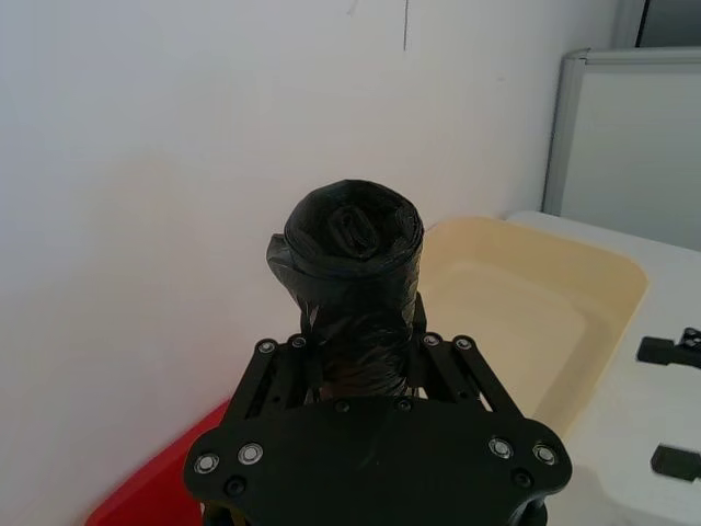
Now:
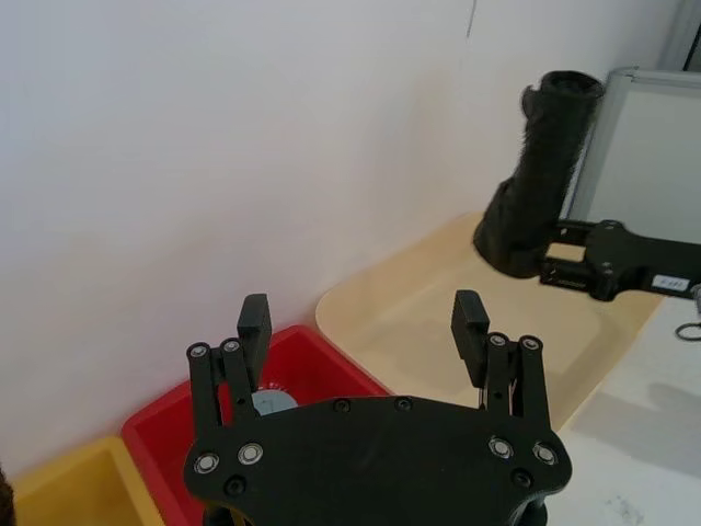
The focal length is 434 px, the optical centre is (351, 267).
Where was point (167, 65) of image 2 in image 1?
[66, 140]
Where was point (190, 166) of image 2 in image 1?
[115, 239]
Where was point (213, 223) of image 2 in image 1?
[153, 292]
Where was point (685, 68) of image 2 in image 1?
[637, 45]
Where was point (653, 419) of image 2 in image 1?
[650, 422]
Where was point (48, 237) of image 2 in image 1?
out of view
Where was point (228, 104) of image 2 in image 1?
[147, 167]
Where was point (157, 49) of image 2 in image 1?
[50, 126]
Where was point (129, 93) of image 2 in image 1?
[27, 178]
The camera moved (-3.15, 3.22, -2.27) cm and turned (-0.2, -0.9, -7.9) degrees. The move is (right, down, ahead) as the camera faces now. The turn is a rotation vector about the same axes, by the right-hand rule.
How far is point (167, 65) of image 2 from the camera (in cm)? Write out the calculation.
Same point in image 1: (66, 140)
Lens distortion: small
Without the rotation = (66, 140) rotated by (0.2, 0.9, 7.9) degrees = (95, 102)
Disparity in x = 95 − 167 = -72 px
Pixels from centre = 95 − 351 = -256 px
Depth = (focal length × move right − pixels from centre × move ahead) / disparity = (434 × (-3.15) − (-256) × (-2.27)) / (-72) = (-1367.1 − 581.12) / (-72) = -1948.22 / (-72) = 27.1 cm
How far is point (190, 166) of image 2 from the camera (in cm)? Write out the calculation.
Same point in image 1: (115, 239)
Lens distortion: small
Without the rotation = (115, 239) rotated by (0.2, 0.9, 7.9) degrees = (130, 206)
Disparity in x = 130 − 190 = -60 px
Pixels from centre = 130 − 351 = -221 px
Depth = (focal length × move right − pixels from centre × move ahead) / disparity = (434 × (-3.15) − (-221) × (-2.27)) / (-60) = (-1367.1 − 501.67) / (-60) = -1868.77 / (-60) = 31.1 cm
